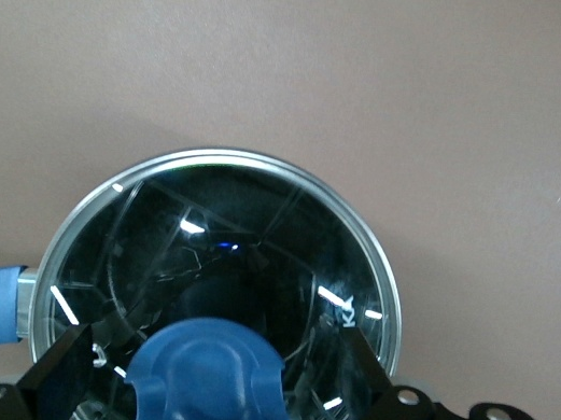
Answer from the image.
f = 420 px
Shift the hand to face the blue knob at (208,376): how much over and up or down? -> Left by 0.2 cm; down by 0.3 cm.
